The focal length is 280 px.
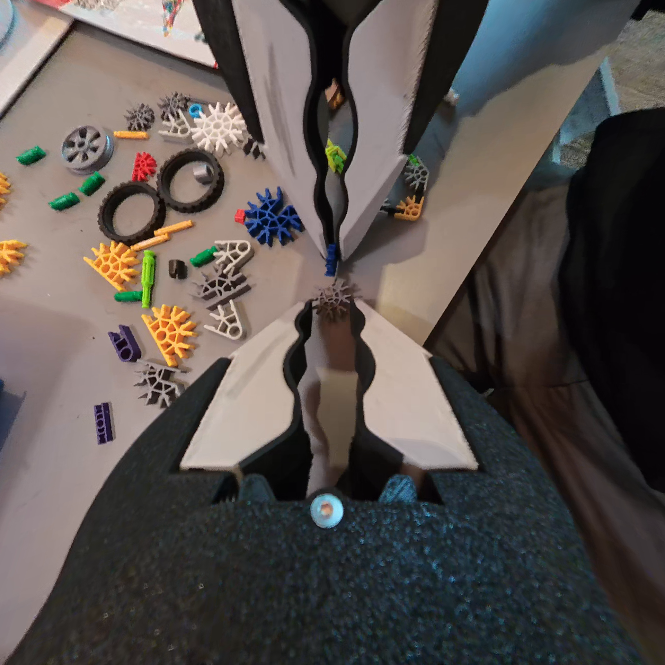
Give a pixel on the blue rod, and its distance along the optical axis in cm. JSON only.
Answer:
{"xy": [331, 260], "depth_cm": 15.2}

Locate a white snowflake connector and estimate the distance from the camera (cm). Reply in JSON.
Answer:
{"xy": [219, 127], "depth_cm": 19.2}

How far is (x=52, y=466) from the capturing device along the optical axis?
162 millimetres

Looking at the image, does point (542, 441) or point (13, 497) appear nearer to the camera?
point (13, 497)

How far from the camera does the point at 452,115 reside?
176 millimetres

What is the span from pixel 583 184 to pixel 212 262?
0.302 meters

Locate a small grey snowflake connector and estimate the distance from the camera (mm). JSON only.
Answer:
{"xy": [336, 295], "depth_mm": 156}

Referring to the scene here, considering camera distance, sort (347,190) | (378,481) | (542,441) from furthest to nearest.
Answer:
(542,441) → (347,190) → (378,481)

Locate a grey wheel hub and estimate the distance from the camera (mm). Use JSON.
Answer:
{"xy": [84, 147], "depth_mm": 198}

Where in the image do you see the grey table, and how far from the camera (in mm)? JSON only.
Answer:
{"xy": [54, 468], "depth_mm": 162}

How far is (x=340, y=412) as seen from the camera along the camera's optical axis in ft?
0.493

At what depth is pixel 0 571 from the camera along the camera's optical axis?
153mm

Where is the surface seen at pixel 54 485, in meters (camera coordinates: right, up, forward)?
(-0.159, -0.087, 0.160)

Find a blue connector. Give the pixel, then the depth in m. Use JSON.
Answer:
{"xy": [273, 218], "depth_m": 0.173}

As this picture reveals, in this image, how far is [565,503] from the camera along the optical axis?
20.9cm

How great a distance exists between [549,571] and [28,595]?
0.245 meters

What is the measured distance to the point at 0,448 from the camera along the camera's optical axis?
0.168 metres

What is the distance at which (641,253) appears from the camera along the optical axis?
0.587 ft

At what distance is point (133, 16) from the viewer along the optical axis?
213 mm

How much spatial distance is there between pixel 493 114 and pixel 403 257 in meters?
0.109

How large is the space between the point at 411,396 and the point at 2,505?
0.241 meters

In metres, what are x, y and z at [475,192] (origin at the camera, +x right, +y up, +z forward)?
(0.085, 0.083, 0.165)

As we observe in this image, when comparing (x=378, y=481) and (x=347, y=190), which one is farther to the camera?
(x=347, y=190)
